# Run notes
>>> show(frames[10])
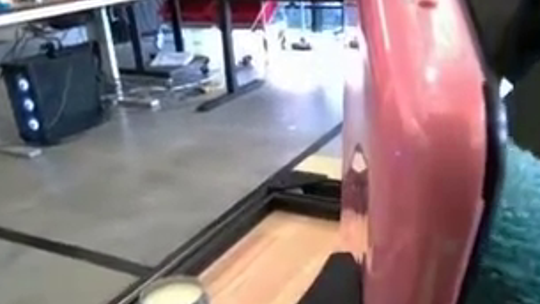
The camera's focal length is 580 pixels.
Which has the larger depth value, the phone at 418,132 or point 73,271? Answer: point 73,271
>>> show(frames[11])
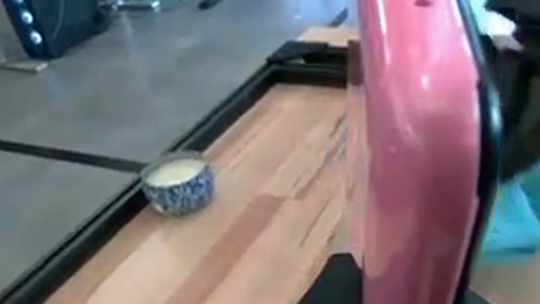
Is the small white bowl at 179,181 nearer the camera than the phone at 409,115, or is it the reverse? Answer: phone
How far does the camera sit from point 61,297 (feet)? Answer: 1.5
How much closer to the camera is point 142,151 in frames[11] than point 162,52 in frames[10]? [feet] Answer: 9.0
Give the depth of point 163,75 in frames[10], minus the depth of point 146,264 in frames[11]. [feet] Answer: 14.4
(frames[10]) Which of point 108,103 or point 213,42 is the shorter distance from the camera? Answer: point 108,103
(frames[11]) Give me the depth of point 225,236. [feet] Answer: 1.6
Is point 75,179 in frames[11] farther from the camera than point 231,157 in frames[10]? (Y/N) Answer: N
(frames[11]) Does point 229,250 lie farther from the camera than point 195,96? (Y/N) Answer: N
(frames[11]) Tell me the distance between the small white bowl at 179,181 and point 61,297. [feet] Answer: 0.4
